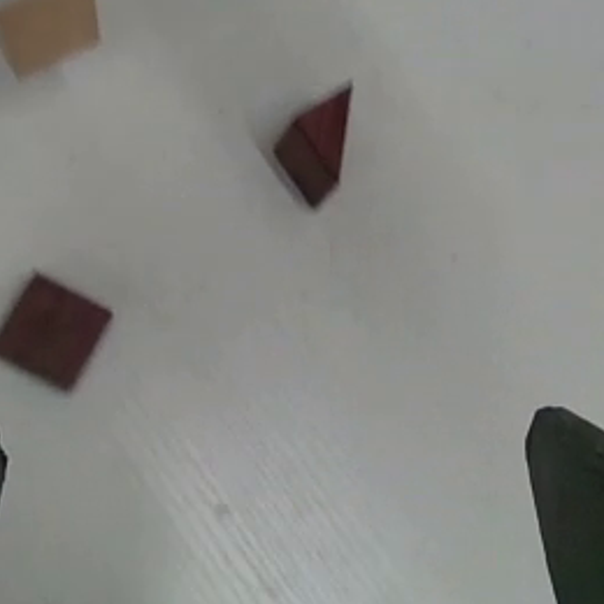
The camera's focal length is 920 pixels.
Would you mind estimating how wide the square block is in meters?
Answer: 0.029 metres
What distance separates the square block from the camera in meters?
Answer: 0.296 metres
